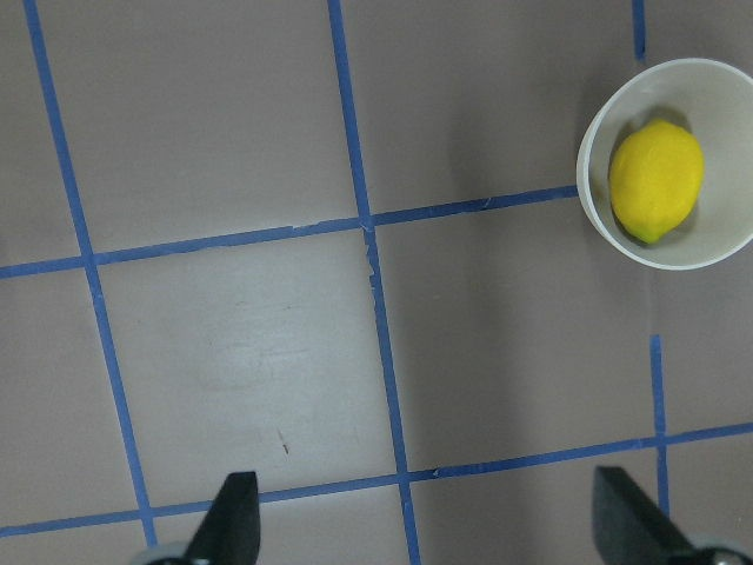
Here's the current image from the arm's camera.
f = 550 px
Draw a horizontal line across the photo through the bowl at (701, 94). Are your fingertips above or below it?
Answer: Below
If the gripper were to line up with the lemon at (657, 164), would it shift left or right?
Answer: Right
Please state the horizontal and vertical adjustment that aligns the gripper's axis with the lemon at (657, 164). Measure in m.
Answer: 0.192 m right and 0.119 m up
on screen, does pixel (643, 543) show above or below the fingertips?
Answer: Below
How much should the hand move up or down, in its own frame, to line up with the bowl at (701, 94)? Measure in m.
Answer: 0.173 m up
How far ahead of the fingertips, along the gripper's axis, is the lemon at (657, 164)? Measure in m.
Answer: 0.263 m
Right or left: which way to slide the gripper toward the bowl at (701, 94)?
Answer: Right
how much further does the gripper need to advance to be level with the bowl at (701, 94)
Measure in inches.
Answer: 11.1 in
